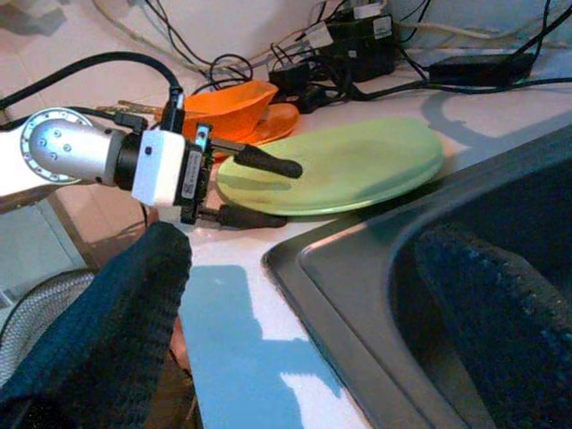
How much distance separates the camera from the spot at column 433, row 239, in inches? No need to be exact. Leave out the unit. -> 4
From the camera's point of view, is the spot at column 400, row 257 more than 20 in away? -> Nope.
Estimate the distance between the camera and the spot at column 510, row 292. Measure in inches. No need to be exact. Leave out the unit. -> 3
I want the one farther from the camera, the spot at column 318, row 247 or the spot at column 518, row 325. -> spot at column 318, row 247
